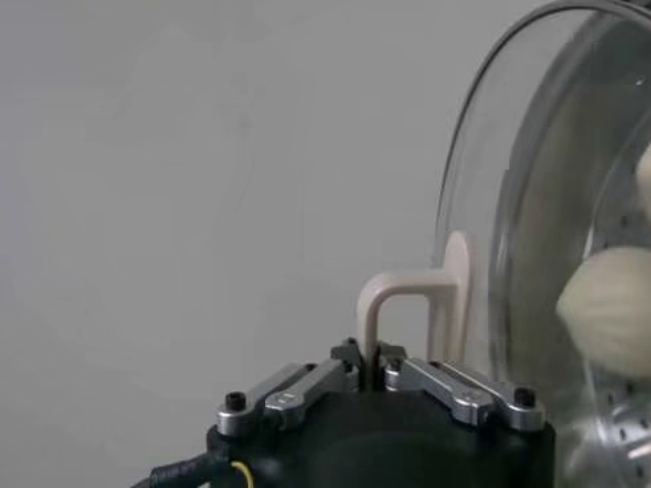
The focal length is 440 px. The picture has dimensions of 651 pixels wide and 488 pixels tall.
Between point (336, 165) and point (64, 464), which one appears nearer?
point (336, 165)

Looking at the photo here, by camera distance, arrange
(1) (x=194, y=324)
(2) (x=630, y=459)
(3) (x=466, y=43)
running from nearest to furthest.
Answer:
(2) (x=630, y=459)
(3) (x=466, y=43)
(1) (x=194, y=324)

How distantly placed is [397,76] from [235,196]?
0.778 feet

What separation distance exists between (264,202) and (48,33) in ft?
1.037

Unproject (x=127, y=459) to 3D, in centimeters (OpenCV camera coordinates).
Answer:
(-26.0, 28.4, 57.9)

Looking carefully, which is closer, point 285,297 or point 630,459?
point 630,459

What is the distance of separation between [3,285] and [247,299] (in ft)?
1.022

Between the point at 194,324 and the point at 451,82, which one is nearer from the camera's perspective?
the point at 451,82

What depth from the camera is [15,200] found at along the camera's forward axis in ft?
1.793

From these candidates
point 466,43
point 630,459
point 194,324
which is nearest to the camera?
point 630,459

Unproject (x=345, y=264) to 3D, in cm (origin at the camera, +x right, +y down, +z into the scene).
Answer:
(2.5, 2.5, 53.1)

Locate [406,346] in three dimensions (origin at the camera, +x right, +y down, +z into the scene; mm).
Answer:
(102, 128, 541)

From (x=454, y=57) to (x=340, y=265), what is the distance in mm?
278

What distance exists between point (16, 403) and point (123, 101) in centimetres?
41.7

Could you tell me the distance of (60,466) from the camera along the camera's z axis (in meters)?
0.587

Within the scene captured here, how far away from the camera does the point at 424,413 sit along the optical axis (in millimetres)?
157

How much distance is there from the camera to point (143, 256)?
21.42 inches

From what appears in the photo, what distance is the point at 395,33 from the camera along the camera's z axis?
0.499 meters

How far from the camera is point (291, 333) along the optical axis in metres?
0.545

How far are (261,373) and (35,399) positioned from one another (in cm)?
30.3

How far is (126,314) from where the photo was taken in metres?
0.555

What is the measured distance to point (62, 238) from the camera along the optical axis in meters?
0.548

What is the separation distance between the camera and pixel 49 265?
554 mm
